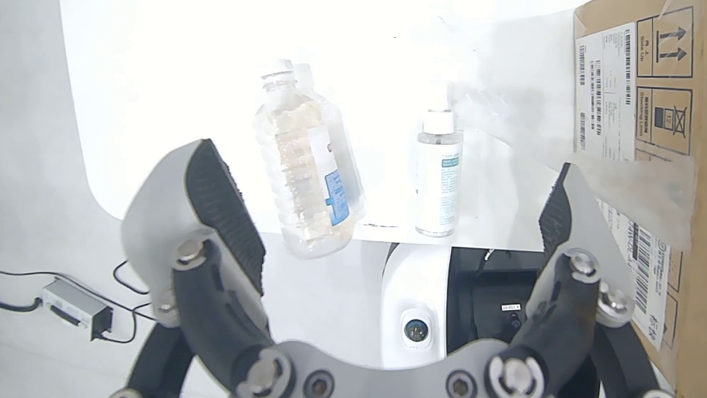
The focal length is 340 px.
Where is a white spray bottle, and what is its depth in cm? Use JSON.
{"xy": [437, 176], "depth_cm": 29.8}
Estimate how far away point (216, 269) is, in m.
0.079
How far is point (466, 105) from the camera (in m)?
0.318
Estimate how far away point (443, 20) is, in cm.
30.5
